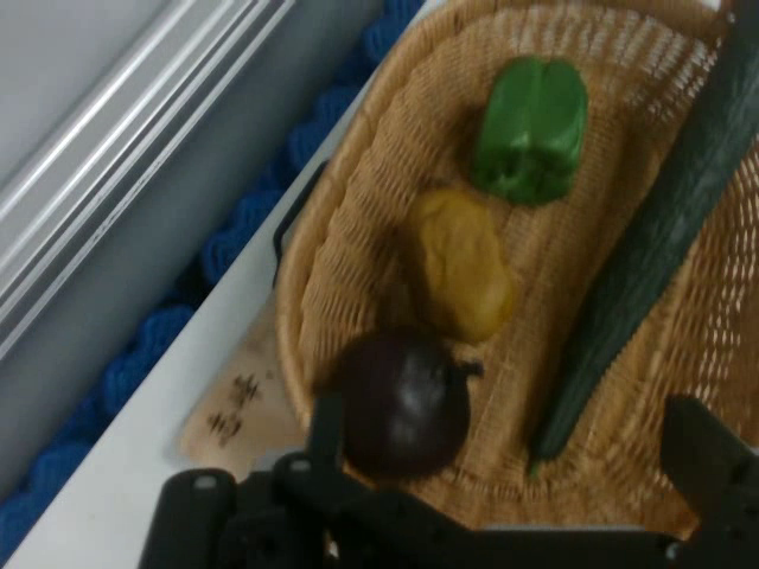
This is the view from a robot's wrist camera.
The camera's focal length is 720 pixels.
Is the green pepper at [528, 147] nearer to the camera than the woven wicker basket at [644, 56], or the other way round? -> The green pepper is nearer.
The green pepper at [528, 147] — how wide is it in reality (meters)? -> 0.059 meters
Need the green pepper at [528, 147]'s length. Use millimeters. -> close to 88 millimeters
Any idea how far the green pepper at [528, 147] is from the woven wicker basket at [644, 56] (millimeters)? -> Just about 135 millimeters.
